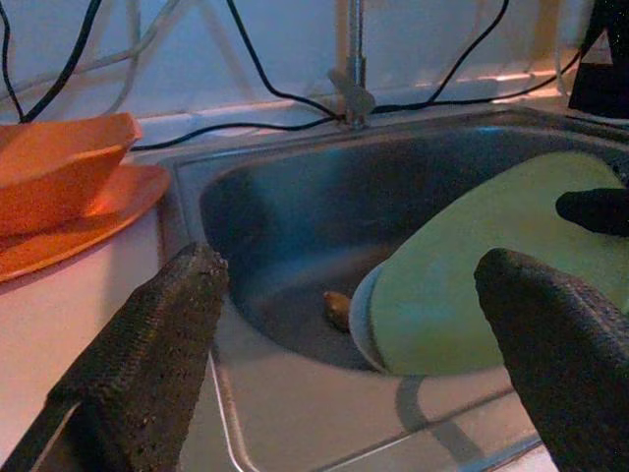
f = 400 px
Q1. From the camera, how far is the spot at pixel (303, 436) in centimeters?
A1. 15.3 cm

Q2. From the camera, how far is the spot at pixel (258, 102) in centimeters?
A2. 52.3 cm

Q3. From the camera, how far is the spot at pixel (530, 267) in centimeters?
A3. 8.3 cm

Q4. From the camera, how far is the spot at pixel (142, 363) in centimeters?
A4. 6.1 cm

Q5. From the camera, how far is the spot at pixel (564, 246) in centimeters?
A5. 23.6 cm

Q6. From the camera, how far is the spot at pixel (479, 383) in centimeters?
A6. 17.1 cm

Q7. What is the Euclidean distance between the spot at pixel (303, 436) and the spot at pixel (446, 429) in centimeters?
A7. 5.5 cm

